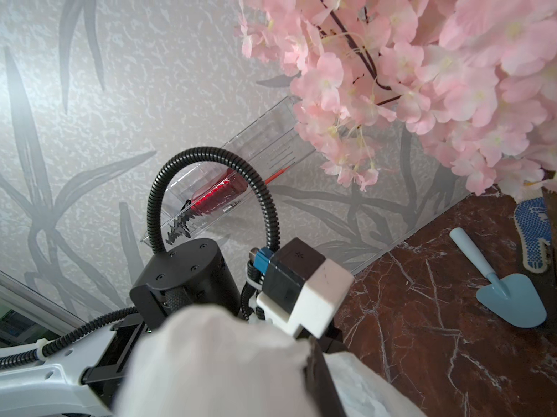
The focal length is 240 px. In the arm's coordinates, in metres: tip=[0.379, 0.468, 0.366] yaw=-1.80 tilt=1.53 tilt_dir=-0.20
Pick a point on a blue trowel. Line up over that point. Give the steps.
Blue trowel: pixel (510, 296)
Where the gripper would land: (298, 351)
Offset right in the picture ≈ 0.163 m
Offset up in the picture ≈ 0.205 m
Picture right, in the arm's axes = (cos(yaw), sin(yaw)) = (cos(-1.80), sin(-1.80)) = (-0.227, -0.974)
Picture up, in the arm's axes = (-sin(yaw), cos(yaw)) = (0.974, -0.227)
Move = offset right × picture right + offset up × picture up = 0.163 × (-0.227, -0.974) + 0.205 × (0.974, -0.227) = (0.163, -0.205) m
New position = tip + move = (0.379, 0.468) + (0.163, -0.205) = (0.542, 0.263) m
Length of the move = √(0.163² + (-0.205)²) = 0.262 m
Already lined up (within 0.02 m)? 0.262 ≥ 0.02, so no
